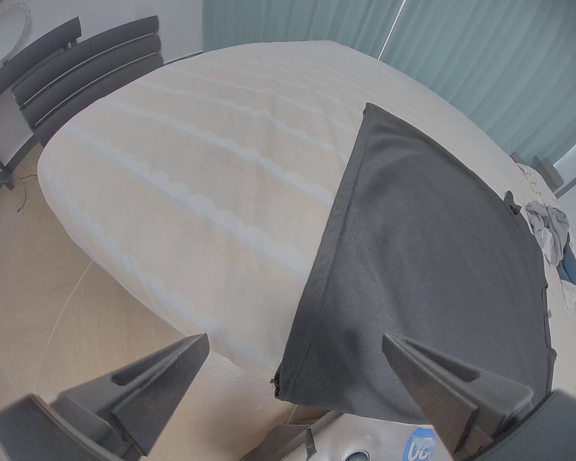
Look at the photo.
Which is at less depth: point (381, 144) or point (379, 390)?

point (379, 390)

Work out how far point (154, 194) is from the camera's viewpoint. Use millimeters. Roughly is fine. Don't use digits.

one hundred fifty-three millimetres

Point (420, 267) is how far from point (370, 362), in millimeters? Roughly is fine. Don't use digits.

one hundred four millimetres

